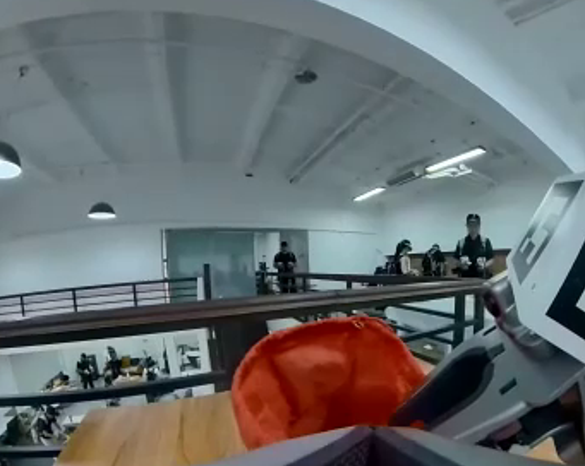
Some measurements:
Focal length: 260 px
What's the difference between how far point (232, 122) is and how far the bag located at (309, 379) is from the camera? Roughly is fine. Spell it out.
four hundred fifty-eight centimetres
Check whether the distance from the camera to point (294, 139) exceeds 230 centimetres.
yes
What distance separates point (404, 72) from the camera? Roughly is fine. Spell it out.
one hundred thirty-three centimetres
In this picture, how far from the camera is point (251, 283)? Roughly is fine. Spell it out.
seven hundred seven centimetres
